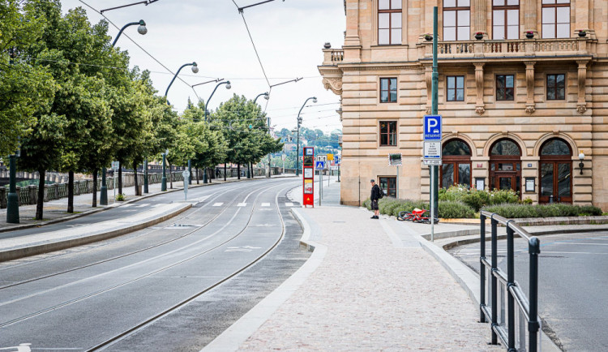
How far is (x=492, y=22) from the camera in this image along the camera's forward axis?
40219 millimetres

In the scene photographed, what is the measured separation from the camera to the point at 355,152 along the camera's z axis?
136 feet

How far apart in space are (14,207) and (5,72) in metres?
6.60

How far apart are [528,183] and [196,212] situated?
19.8 metres

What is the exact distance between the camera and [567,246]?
811 inches

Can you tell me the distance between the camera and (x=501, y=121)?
39688 millimetres

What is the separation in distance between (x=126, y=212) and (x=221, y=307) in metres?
28.6

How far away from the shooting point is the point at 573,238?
2362 centimetres

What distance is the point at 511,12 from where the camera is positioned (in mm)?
40156

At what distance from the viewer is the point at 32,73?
947 inches

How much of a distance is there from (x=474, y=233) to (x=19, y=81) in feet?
55.7

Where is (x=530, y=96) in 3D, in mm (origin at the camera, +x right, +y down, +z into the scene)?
(13460, -4695, 39125)

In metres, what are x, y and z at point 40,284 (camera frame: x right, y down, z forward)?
(-5.02, 2.06, 12.53)

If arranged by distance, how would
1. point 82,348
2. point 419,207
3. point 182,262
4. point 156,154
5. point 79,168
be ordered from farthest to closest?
1. point 156,154
2. point 79,168
3. point 419,207
4. point 182,262
5. point 82,348

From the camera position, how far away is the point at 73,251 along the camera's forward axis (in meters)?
19.0

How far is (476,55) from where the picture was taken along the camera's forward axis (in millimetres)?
38844

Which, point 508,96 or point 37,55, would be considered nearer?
point 37,55

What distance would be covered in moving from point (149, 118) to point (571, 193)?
26.7m

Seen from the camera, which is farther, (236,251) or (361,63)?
(361,63)

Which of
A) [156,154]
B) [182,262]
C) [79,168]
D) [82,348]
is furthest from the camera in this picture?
[156,154]

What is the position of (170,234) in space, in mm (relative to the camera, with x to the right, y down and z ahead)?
(-5037, 2220, 24875)

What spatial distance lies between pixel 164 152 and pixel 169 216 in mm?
21654

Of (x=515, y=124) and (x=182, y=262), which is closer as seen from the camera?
(x=182, y=262)
